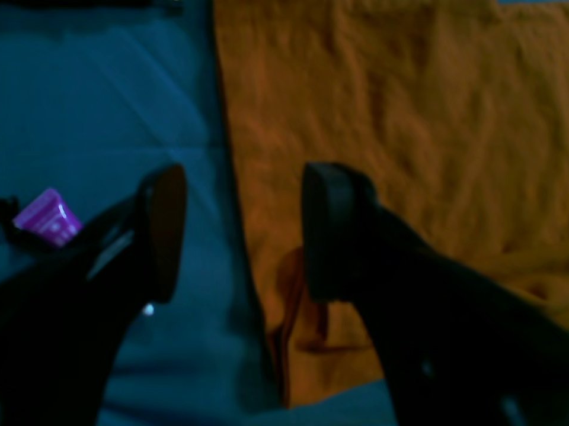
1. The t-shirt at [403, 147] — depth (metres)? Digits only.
0.223
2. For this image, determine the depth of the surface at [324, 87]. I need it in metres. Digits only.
0.212
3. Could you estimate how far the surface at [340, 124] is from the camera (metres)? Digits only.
0.213
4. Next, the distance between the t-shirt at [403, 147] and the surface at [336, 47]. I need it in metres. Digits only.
0.079
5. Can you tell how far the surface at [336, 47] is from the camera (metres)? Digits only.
0.215
